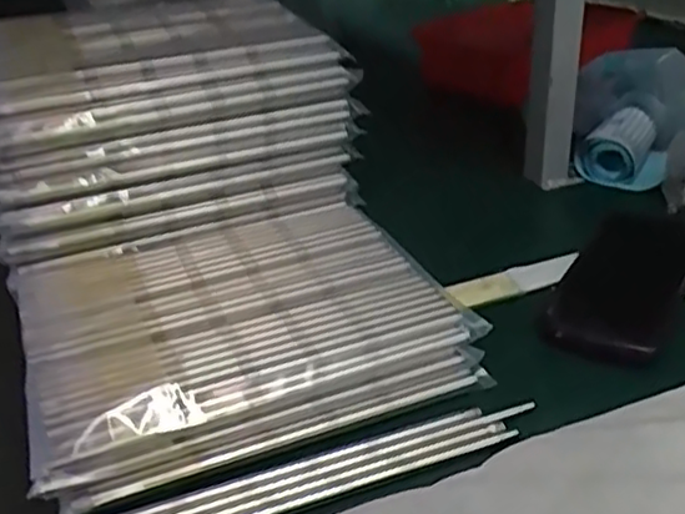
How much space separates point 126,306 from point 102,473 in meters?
0.12

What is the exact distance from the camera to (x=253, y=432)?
0.43 metres

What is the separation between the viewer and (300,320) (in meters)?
0.48

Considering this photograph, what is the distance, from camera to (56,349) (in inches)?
17.71

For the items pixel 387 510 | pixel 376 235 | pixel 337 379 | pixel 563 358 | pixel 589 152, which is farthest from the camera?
pixel 589 152

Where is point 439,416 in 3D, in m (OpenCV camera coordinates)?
(0.056, 0.092, 0.451)

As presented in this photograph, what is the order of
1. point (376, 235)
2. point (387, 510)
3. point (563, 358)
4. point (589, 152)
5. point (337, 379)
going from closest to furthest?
1. point (387, 510)
2. point (337, 379)
3. point (563, 358)
4. point (376, 235)
5. point (589, 152)

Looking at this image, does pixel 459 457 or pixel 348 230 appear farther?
pixel 348 230

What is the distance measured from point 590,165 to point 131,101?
1.400 feet

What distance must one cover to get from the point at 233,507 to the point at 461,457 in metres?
0.12

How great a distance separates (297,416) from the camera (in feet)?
1.42

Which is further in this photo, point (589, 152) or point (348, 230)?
point (589, 152)

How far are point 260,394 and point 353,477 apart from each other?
0.217ft

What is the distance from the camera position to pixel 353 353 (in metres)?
0.45

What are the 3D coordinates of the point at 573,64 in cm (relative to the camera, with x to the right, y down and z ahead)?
(20.6, -17.2, 69.2)

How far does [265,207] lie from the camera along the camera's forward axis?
0.57m

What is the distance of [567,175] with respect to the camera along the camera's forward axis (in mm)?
733

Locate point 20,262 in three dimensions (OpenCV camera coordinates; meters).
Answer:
(-0.213, 0.004, 0.531)

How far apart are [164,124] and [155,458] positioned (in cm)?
23.5

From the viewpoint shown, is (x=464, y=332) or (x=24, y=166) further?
(x=24, y=166)

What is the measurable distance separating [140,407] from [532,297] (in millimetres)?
283

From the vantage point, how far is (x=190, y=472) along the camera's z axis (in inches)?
16.54

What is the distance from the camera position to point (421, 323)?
46.4 cm
